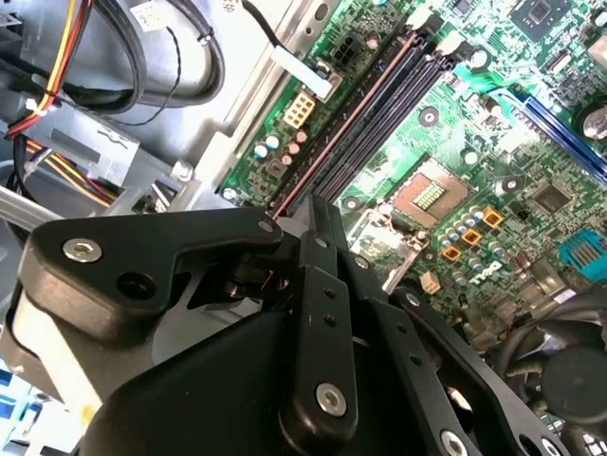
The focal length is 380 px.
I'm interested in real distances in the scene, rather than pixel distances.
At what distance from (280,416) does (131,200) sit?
0.19m

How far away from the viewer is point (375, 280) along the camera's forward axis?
0.389 ft

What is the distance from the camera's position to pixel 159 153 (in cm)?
26.4

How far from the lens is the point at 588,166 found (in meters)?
0.23

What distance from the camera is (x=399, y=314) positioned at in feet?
0.32

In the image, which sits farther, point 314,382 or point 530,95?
point 530,95

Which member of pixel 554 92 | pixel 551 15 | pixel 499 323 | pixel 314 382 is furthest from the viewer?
pixel 499 323

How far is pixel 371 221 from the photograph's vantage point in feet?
0.86

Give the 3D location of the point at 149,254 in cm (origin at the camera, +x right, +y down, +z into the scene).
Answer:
(-3.2, 0.6, 7.7)

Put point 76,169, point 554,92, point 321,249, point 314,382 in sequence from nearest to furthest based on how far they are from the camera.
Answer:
1. point 314,382
2. point 321,249
3. point 554,92
4. point 76,169

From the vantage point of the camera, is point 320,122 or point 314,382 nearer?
point 314,382

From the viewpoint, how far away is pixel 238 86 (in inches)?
9.36

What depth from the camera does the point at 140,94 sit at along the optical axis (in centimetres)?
21.5

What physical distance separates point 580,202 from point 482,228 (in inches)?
2.54

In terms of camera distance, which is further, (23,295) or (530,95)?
(530,95)

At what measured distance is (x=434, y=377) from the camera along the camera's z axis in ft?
0.26

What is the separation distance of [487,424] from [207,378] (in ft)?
0.21

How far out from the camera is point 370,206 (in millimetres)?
263

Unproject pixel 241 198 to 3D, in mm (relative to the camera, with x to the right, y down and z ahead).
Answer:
(-43, -21, 267)

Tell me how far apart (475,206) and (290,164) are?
13.0cm

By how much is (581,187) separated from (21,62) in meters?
0.35

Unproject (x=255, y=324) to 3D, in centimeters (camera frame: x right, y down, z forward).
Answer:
(-1.0, 2.1, 8.0)

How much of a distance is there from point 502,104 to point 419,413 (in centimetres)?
20.9
